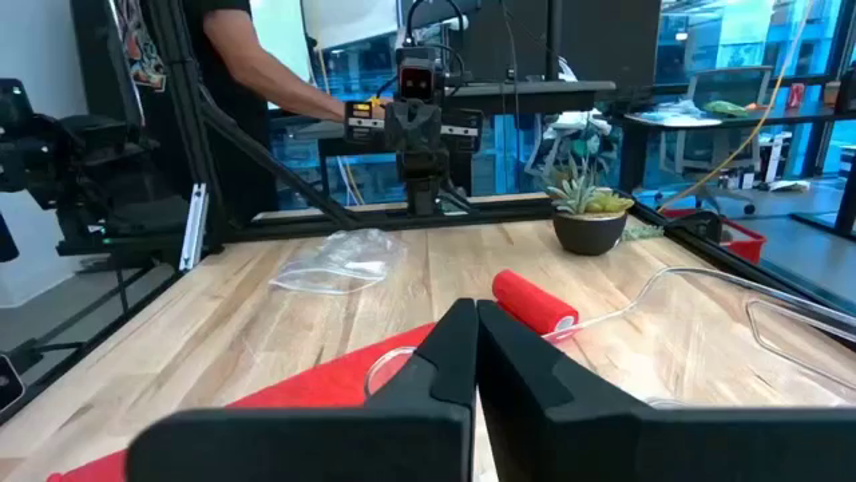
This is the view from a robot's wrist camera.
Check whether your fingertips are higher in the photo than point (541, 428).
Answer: yes
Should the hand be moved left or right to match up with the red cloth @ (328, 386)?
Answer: left
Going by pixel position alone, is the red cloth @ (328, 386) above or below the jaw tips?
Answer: below
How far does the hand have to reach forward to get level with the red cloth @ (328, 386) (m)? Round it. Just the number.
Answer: 0.21
